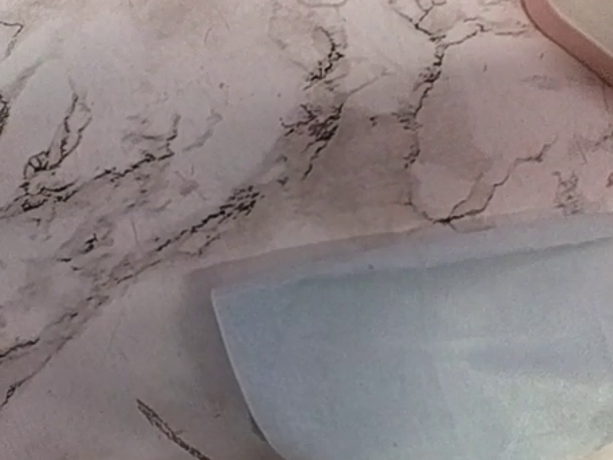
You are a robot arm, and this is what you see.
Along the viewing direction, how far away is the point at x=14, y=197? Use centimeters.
11.3 centimeters

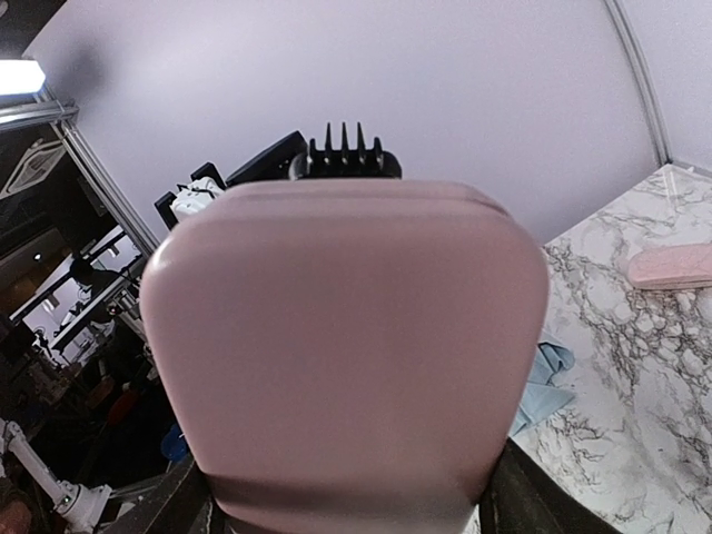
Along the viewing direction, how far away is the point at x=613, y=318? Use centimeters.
43.1 centimeters

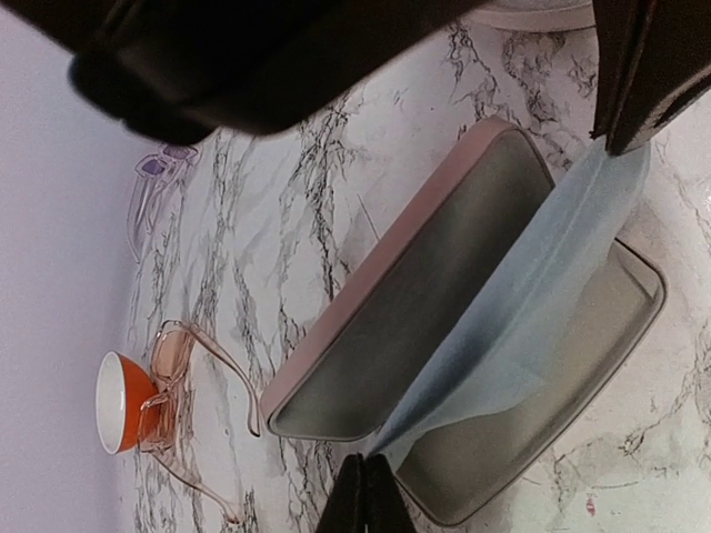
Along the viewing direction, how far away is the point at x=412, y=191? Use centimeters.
23.4 centimeters

